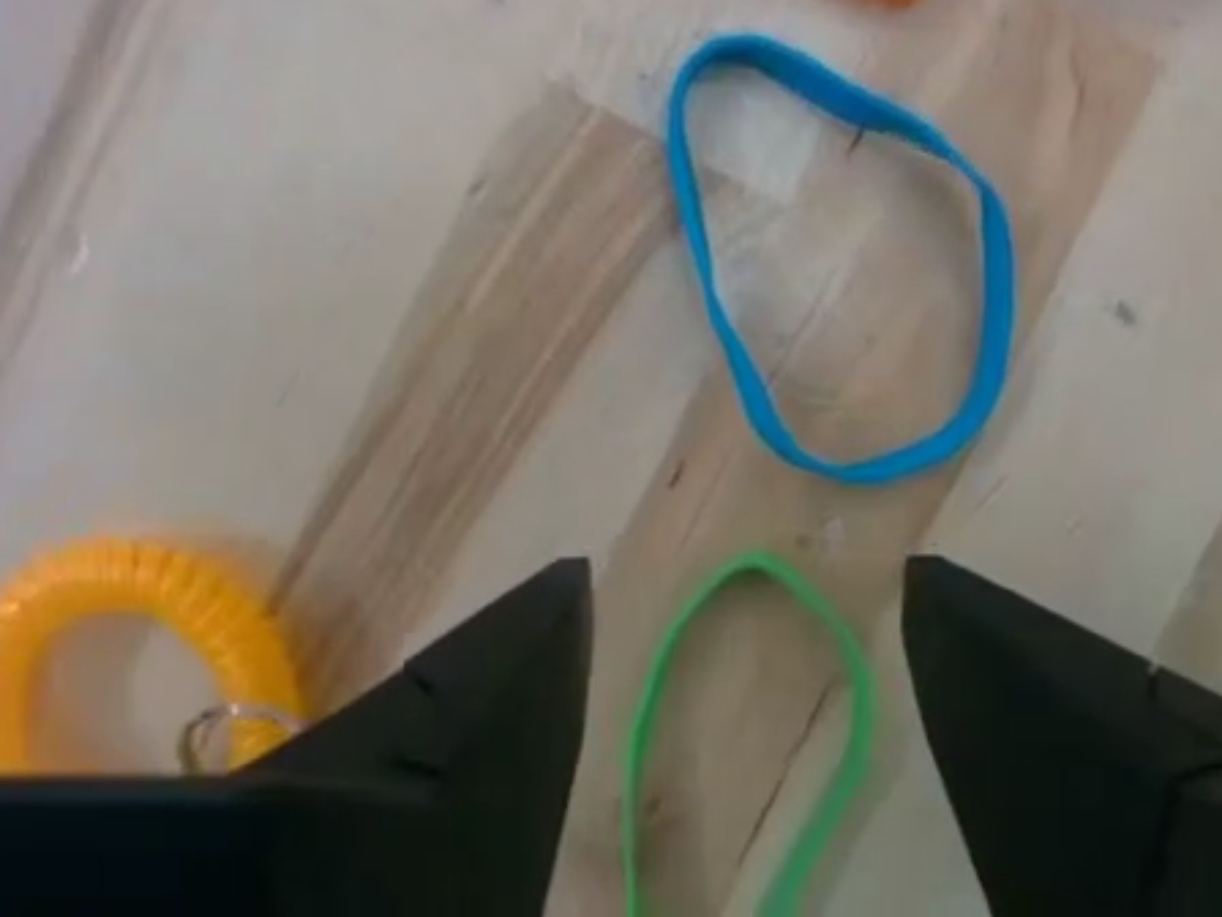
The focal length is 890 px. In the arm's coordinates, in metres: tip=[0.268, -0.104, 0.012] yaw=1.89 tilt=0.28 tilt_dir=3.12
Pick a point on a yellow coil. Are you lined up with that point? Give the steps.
Yellow coil: at (118, 659)
Spot straight below the gripper: (721, 541)
Gap right in the picture ≈ -0.090 m
Gap up in the picture ≈ -0.015 m
Picture right, in the arm's axes = (cos(yaw), sin(yaw)) = (cos(1.89), sin(1.89)) = (-0.314, 0.949)
Picture up, in the arm's axes = (-sin(yaw), cos(yaw)) = (-0.949, -0.314)
Move = gap right × picture right + gap up × picture up = -0.090 × (-0.314, 0.949) + (-0.015) × (-0.949, -0.314) = (0.042, -0.081) m
Target = tip + move = (0.268, -0.104) + (0.042, -0.081) = (0.310, -0.185) m
Length of the move = √(0.042² + (-0.081)²) = 0.091 m
Lined up (within 0.02 m)? 0.091 ≥ 0.02, so no
